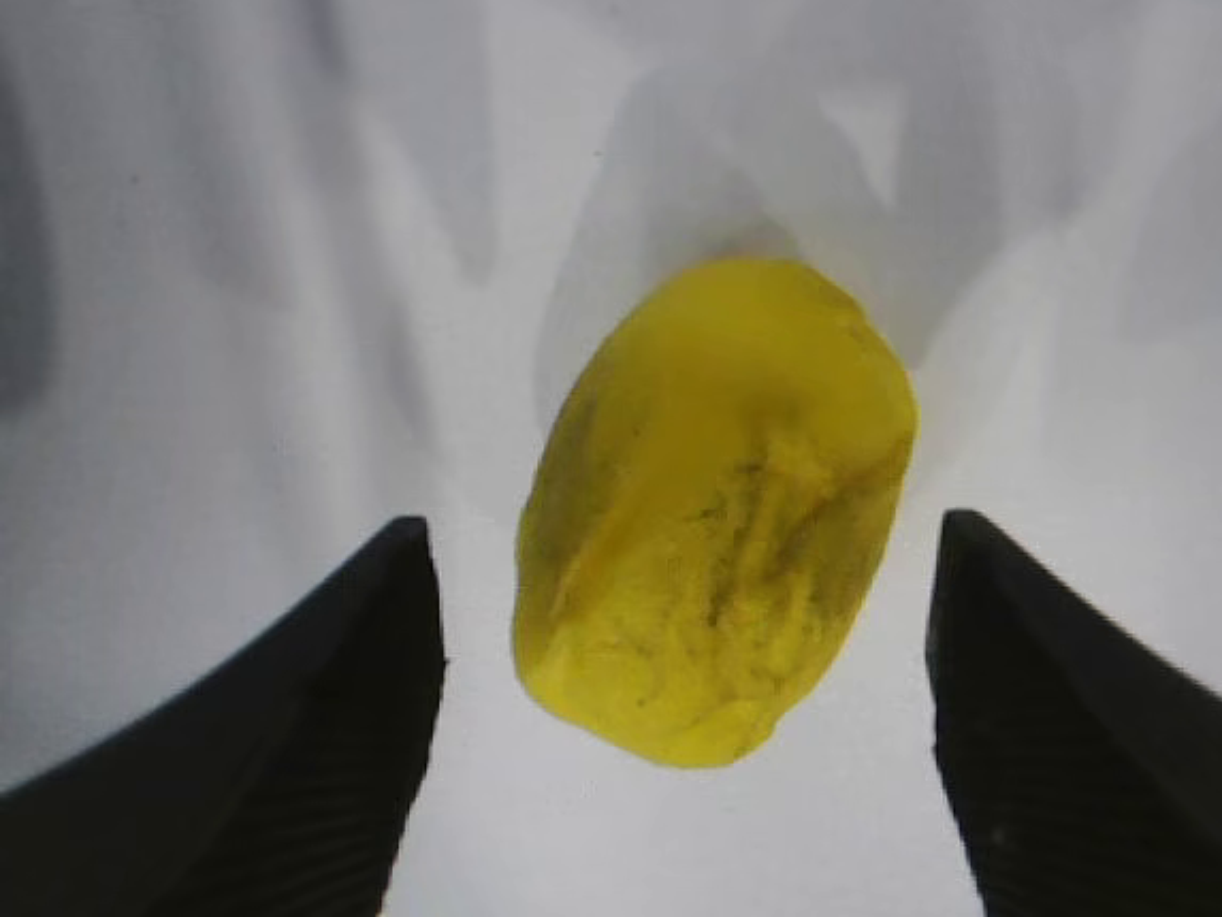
Side to side, the width of the lemon near 713,512 is about 0.048 m.
The physical length of the lemon near 713,512 comes to roughly 0.071 m.
